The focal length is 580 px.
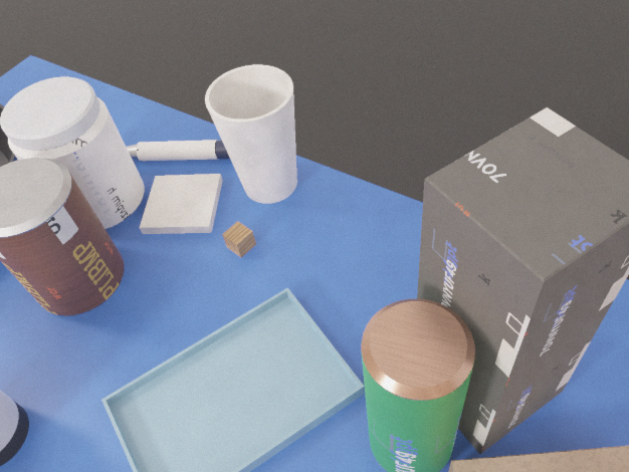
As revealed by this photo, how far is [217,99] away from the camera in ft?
1.54

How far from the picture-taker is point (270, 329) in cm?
43.4

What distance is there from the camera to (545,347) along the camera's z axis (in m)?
0.28

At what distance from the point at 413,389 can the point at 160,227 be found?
1.021ft

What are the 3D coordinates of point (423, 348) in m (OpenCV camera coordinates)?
(0.050, 0.052, 0.269)

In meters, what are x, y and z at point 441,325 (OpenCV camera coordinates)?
(0.060, 0.043, 0.275)

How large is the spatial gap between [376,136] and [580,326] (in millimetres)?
1278

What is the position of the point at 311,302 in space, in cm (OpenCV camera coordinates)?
(-0.2, 5.2, 44.9)

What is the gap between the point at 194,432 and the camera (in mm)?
391

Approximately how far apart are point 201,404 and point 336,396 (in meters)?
0.09

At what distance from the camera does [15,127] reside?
439 mm

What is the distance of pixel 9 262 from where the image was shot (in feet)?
1.33

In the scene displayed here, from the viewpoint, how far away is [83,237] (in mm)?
421

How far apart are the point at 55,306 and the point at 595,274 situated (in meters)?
0.38

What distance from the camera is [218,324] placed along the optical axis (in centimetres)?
44.5

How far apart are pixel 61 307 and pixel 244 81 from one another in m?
0.23

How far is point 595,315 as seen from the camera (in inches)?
11.61
